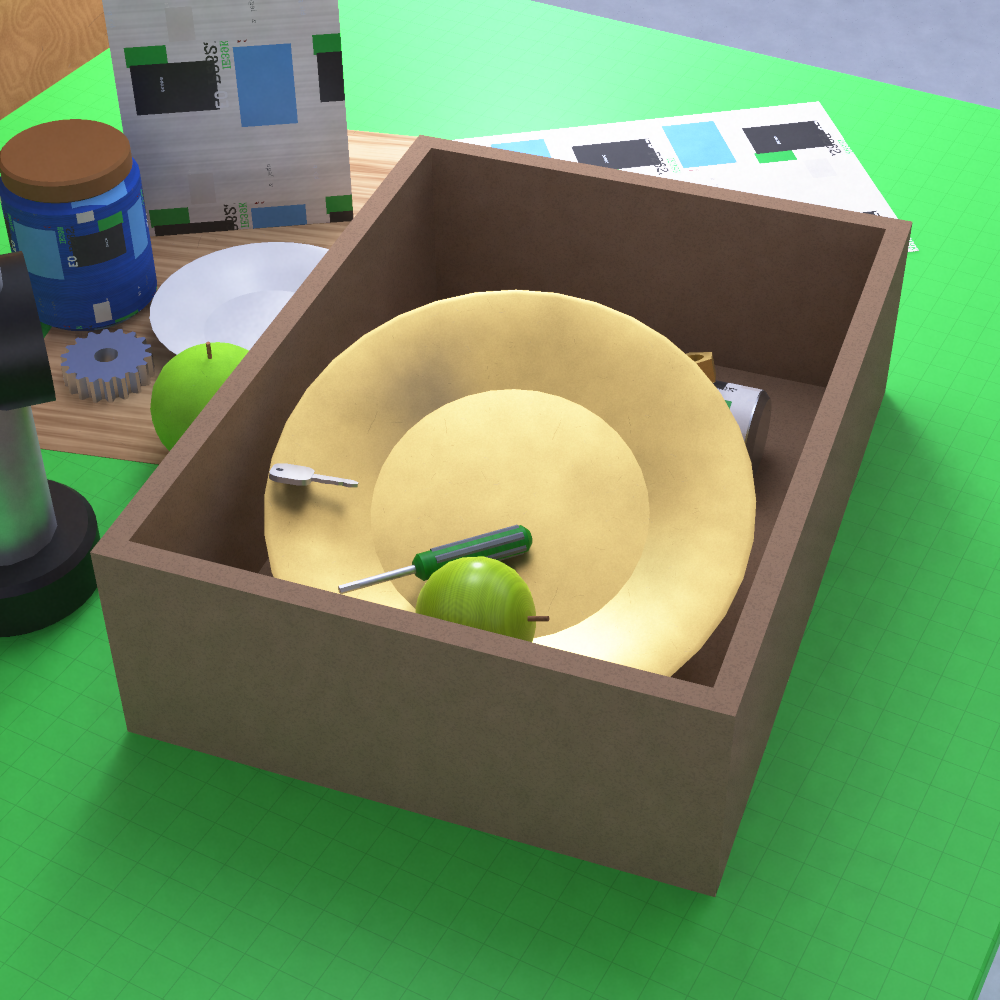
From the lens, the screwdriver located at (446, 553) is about 89.4 centimeters away.
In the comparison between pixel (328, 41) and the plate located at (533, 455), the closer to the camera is the plate located at (533, 455).
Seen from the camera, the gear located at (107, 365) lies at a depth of 111.2 centimeters.
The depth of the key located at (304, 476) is 91.3 centimeters.
